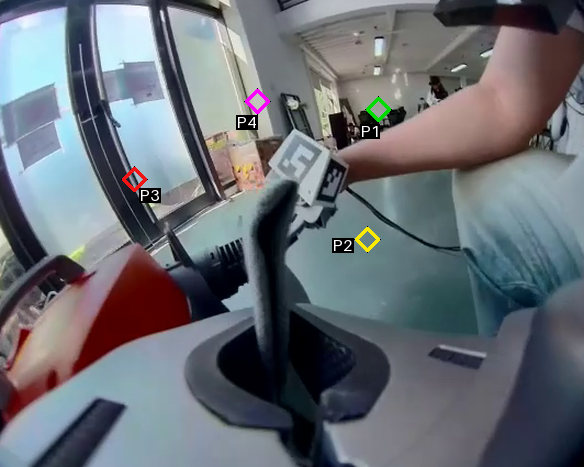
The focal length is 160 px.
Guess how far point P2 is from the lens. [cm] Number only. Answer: 66.6
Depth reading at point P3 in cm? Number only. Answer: 86.5
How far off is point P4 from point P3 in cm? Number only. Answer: 166.4
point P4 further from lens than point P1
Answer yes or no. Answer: No.
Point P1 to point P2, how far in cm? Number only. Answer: 591.1
